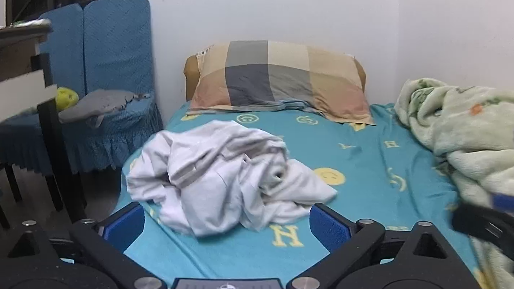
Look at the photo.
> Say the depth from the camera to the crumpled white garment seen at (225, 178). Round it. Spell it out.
Thirty-seven centimetres
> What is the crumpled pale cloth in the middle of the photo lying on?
It is lying on the bed.
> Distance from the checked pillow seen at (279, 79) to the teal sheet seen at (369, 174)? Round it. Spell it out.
Fifty-eight centimetres
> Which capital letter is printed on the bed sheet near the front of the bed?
H
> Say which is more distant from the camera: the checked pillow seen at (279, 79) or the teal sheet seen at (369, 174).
The checked pillow
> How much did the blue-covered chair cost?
The photo can't show what the chair cost.
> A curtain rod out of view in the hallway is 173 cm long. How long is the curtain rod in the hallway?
The curtain rod in the hallway is 173 cm long.
